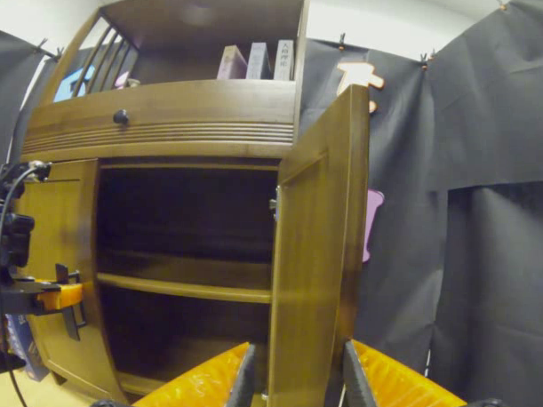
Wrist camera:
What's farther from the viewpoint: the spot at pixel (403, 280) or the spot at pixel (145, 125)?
The spot at pixel (403, 280).
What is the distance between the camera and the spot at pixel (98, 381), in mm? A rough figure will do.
366 mm.
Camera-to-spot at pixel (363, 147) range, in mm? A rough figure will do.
122 mm.
